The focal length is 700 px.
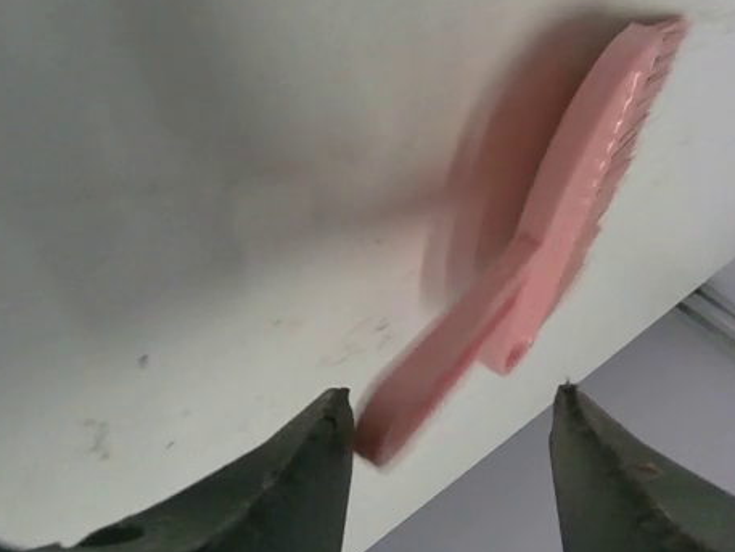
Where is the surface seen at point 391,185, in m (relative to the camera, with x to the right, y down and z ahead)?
(0.007, -0.024, 0.191)

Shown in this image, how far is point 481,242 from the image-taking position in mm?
239

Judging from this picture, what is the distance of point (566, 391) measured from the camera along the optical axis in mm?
138

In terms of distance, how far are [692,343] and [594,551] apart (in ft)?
1.730

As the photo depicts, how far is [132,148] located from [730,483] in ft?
1.595

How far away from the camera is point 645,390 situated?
524 millimetres

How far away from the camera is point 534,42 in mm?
193

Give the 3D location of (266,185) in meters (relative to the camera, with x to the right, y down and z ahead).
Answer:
(-0.022, -0.020, 0.162)

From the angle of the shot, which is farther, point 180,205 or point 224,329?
point 224,329

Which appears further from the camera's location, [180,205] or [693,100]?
[693,100]

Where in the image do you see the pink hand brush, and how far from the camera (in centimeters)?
(549, 237), 21.0 centimeters

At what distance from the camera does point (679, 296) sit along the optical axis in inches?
19.30

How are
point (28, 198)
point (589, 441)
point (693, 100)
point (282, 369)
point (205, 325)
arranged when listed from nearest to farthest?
point (589, 441) → point (28, 198) → point (205, 325) → point (282, 369) → point (693, 100)

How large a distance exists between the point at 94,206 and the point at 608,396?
0.458m

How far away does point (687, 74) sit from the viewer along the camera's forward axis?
0.895 ft

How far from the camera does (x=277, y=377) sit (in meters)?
0.210

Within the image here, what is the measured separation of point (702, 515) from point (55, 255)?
12.0 centimetres

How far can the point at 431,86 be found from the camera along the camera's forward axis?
0.583ft
